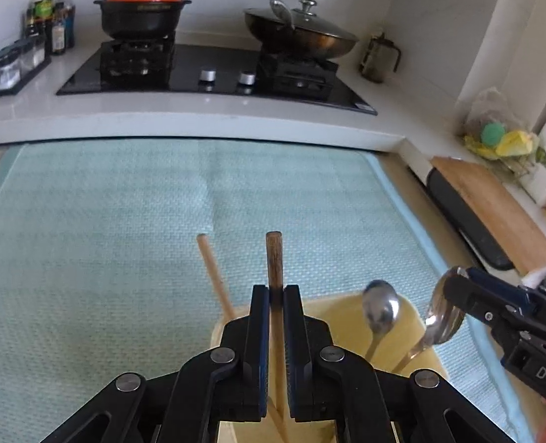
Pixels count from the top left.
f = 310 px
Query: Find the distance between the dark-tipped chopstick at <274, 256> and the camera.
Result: Approx. 5.0 in
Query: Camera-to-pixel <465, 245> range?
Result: Approx. 19.9 in
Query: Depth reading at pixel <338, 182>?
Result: Approx. 21.4 in
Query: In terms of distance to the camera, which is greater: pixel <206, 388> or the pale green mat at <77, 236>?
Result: The pale green mat at <77, 236>
